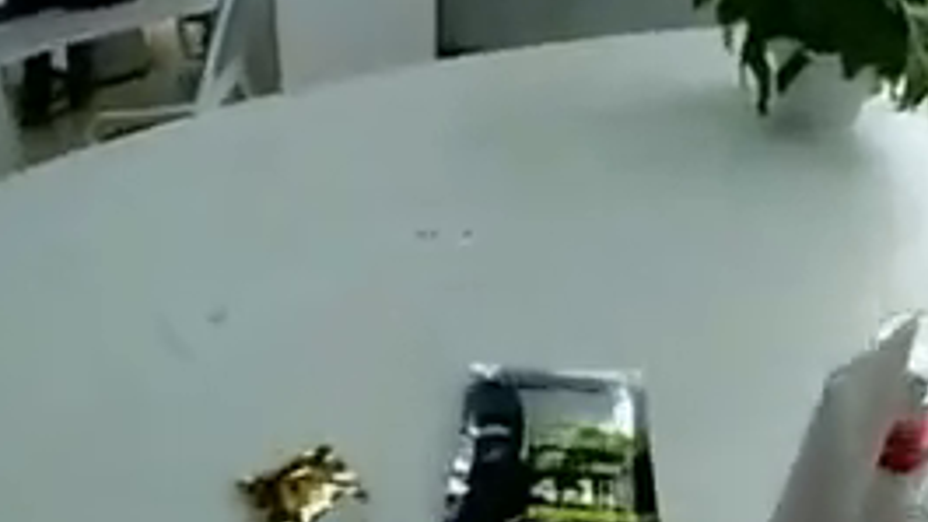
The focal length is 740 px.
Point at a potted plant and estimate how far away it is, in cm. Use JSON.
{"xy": [835, 19], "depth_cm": 85.3}
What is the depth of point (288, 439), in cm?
44.1
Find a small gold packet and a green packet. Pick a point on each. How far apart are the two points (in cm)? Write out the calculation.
Small gold packet: pixel (306, 488), depth ≈ 40.5 cm
Green packet: pixel (555, 446), depth ≈ 43.9 cm
Gap in the image plane ≈ 14.5 cm
Depth gap = 43.9 - 40.5 = 3.4 cm
Straight-line distance = √(gap in the image plane² + depth gap²) = √(14.5² + 3.4²) = 14.9 cm
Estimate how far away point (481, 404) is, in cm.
46.9
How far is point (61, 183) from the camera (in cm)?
78.9
